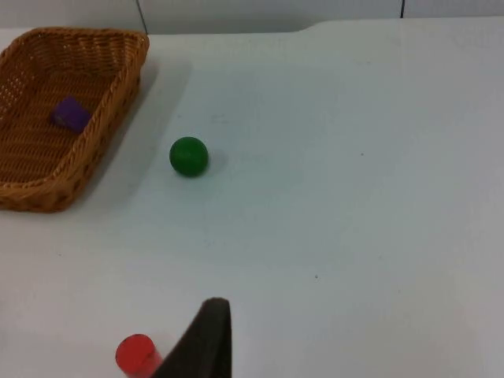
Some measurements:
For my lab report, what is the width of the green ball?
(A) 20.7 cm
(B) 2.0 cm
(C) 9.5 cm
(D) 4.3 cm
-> D
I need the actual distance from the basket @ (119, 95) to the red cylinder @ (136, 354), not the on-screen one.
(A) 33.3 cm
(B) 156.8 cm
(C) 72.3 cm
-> A
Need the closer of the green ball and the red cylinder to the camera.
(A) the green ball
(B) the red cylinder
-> B
